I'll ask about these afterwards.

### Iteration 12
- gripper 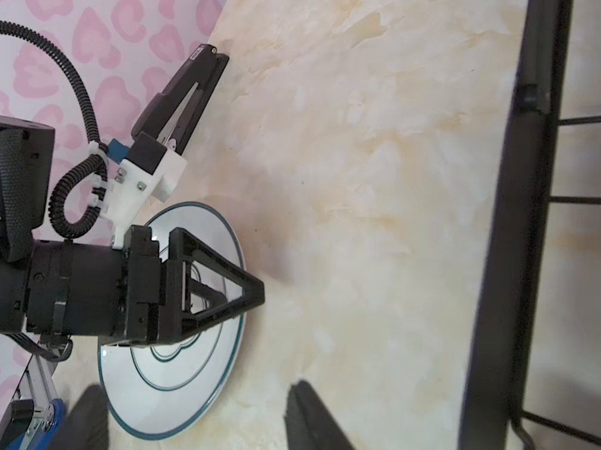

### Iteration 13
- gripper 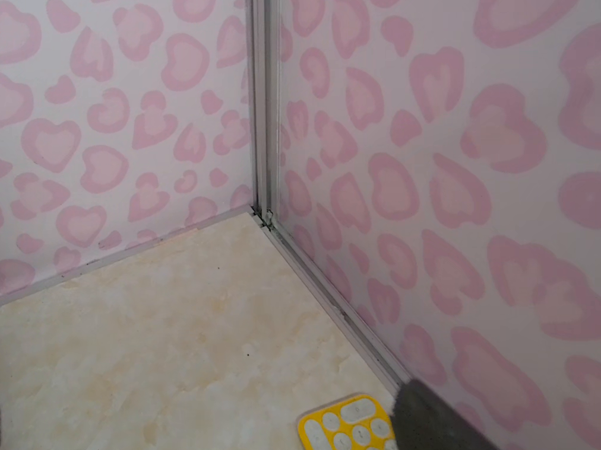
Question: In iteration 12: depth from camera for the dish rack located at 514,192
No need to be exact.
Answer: 19 cm

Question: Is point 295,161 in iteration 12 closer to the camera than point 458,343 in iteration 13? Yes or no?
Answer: yes

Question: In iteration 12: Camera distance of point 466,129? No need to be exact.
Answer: 28 cm

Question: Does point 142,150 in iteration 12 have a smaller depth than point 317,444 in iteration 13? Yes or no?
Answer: yes

